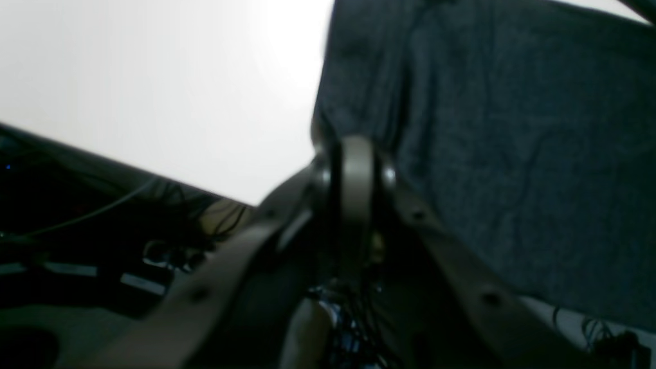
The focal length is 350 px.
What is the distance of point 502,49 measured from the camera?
0.449 ft

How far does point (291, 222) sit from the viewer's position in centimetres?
8.4

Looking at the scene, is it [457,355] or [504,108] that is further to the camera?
[504,108]

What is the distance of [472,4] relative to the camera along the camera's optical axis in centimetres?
13.4

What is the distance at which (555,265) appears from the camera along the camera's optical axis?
131 mm

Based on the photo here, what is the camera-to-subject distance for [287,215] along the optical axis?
85 mm

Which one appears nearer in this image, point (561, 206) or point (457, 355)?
point (457, 355)

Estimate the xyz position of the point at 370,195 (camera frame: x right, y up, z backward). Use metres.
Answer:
(0.012, -0.003, -0.097)

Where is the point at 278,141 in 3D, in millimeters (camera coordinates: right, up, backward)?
(-17, 15, -119)

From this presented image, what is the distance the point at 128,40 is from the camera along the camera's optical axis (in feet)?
0.38

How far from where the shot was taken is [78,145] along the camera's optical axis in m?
0.11

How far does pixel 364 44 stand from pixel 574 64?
0.300ft

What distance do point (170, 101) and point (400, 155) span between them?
79 mm

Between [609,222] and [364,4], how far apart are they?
0.13m

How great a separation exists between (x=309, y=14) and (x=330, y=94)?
0.098 ft

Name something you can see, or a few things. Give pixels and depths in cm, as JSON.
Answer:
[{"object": "sleeve fabric", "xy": [539, 146], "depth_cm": 13.5}]

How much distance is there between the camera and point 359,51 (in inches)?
4.97

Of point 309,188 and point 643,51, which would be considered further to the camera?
point 643,51
